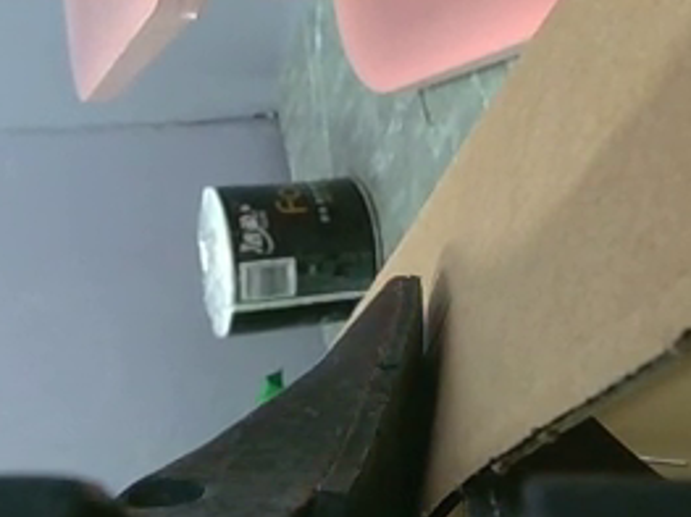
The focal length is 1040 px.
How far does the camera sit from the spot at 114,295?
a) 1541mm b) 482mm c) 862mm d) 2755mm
c) 862mm

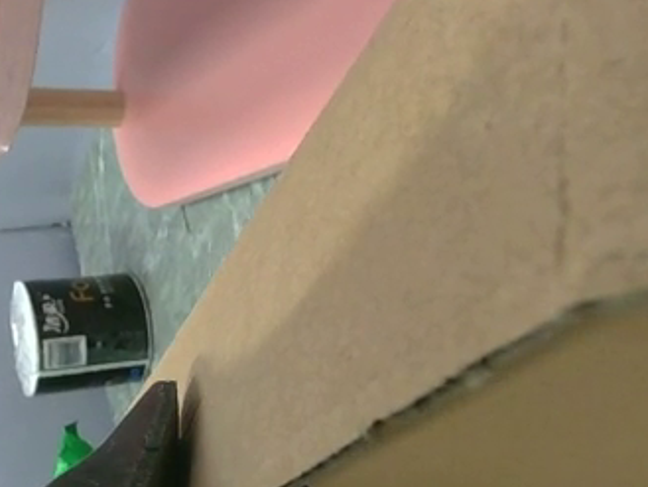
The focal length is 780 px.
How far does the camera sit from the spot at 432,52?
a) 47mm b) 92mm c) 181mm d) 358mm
b) 92mm

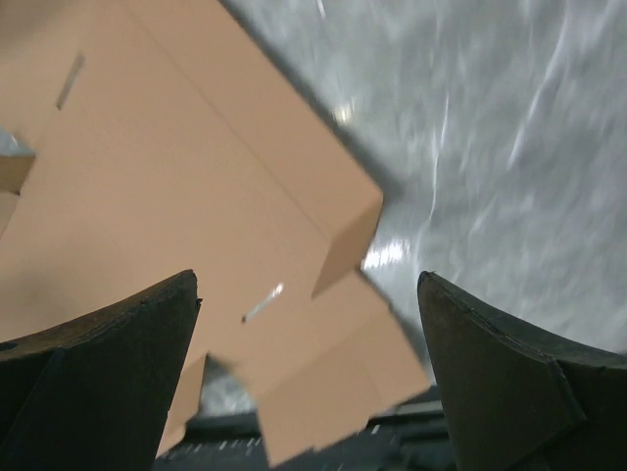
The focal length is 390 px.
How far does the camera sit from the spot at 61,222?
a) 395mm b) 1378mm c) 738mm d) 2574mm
a) 395mm

